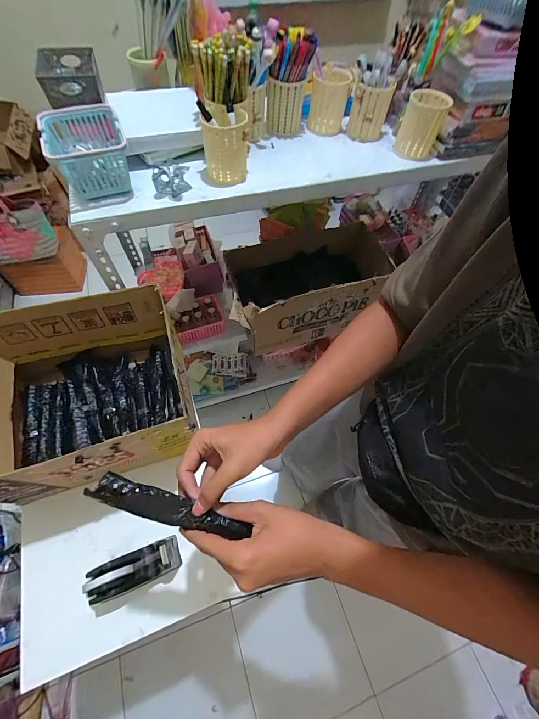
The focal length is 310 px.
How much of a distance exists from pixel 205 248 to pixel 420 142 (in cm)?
65.1

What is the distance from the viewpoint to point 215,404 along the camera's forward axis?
1.43 meters

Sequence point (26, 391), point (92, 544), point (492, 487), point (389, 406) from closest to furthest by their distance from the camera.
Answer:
1. point (492, 487)
2. point (389, 406)
3. point (92, 544)
4. point (26, 391)

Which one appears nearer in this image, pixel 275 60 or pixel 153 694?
pixel 275 60

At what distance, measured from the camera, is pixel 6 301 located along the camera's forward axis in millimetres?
1634

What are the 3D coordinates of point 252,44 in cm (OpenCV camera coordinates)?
(-3.1, -56.2, 54.7)

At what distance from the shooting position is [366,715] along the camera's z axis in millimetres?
1019

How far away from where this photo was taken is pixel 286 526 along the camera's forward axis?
339 mm

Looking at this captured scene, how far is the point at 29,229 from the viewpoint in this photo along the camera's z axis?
139.7 centimetres

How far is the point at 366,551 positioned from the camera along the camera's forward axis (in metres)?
0.33

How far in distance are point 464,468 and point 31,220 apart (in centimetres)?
183.8

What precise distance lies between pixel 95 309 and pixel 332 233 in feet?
2.38

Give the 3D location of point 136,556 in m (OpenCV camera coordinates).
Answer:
(-0.254, 0.376, 0.587)

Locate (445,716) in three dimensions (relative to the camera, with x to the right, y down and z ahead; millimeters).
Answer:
(579, 1175, 1012)

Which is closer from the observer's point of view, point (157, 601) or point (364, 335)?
point (364, 335)

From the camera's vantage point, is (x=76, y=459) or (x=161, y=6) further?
(x=161, y=6)

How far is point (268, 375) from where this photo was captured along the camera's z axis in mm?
1432

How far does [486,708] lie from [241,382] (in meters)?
1.39

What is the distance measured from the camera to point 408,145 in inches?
27.21

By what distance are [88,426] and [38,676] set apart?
42.6cm

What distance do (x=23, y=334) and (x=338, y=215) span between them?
1077mm

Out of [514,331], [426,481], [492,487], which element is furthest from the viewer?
[426,481]

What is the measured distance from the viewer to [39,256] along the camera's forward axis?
151.7cm
